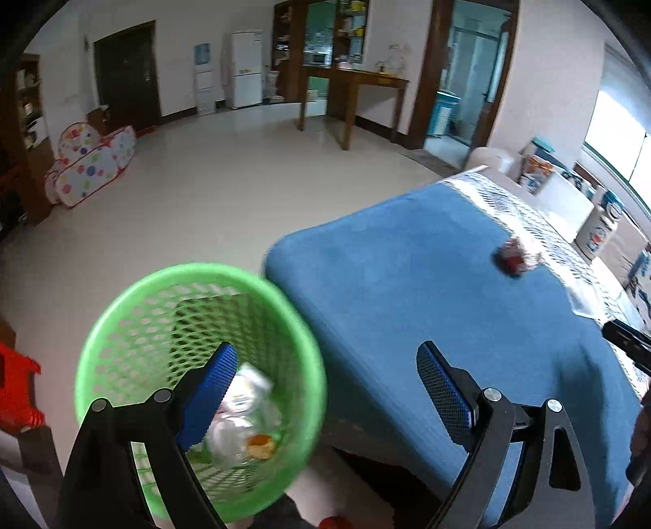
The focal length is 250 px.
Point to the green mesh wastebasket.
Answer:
(122, 309)

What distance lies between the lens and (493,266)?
26.4 centimetres

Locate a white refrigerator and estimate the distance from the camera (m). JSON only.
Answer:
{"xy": [246, 67], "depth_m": 2.741}

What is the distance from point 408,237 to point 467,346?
0.142m

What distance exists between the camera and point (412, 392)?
168 mm

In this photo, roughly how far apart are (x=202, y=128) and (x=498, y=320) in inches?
138.49

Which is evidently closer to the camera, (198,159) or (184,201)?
(184,201)

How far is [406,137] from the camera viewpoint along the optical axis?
7.514 feet

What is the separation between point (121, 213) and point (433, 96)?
3030mm

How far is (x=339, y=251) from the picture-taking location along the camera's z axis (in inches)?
9.94

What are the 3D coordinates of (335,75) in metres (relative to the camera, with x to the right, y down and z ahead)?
(0.098, -1.813, 1.717)

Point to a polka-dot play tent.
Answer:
[92,167]

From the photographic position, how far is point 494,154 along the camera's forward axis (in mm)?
1109

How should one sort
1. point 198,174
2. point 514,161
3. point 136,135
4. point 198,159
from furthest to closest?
point 136,135
point 198,159
point 198,174
point 514,161

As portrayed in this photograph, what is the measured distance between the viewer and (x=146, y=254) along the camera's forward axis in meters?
1.118

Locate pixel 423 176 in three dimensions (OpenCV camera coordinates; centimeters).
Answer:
(85.4, -86.8, 193.0)

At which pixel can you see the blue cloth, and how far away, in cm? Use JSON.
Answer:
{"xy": [399, 285], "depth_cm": 23.2}

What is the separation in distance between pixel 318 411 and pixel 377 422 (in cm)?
4.8

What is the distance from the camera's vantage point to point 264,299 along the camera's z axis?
0.809ft

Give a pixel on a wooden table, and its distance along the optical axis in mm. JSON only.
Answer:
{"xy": [354, 86], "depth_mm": 1656}

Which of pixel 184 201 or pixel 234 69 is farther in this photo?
pixel 234 69

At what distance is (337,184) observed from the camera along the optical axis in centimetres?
166.9
